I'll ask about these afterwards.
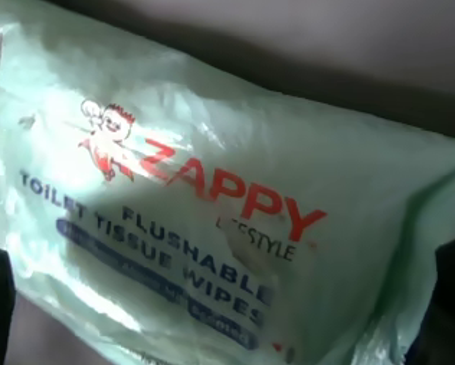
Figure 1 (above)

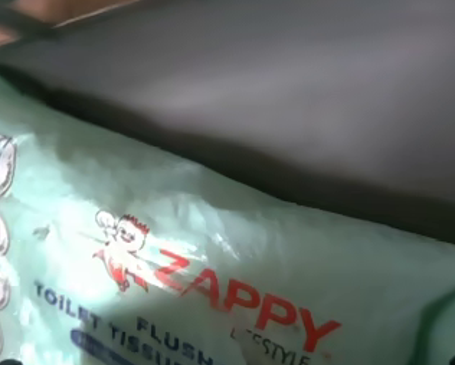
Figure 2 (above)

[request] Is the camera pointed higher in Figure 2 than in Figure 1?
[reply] Yes.
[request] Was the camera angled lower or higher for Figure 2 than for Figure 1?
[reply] Higher.
